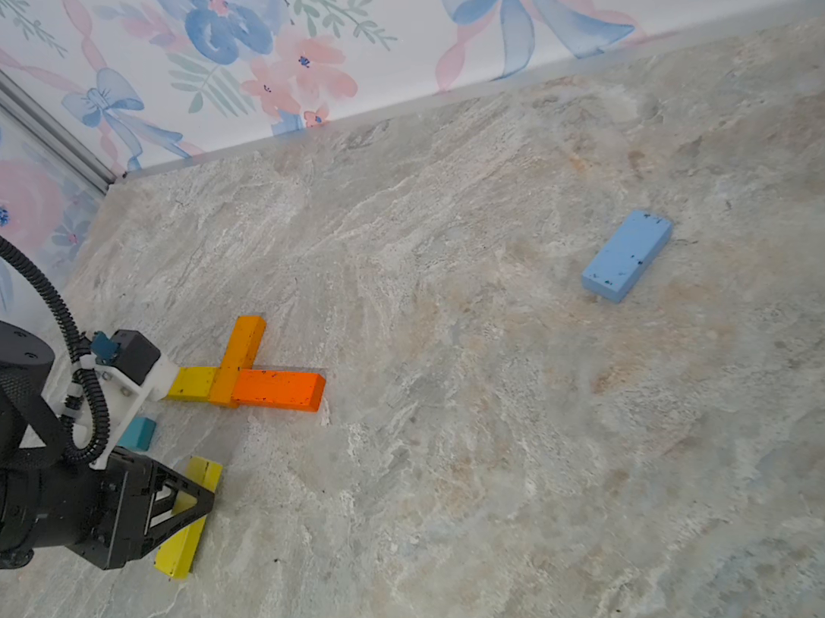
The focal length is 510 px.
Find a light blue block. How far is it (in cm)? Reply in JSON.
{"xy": [627, 254], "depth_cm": 36.0}
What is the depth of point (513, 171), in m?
0.456
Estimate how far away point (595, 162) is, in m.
0.422
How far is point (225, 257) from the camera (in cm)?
58.7
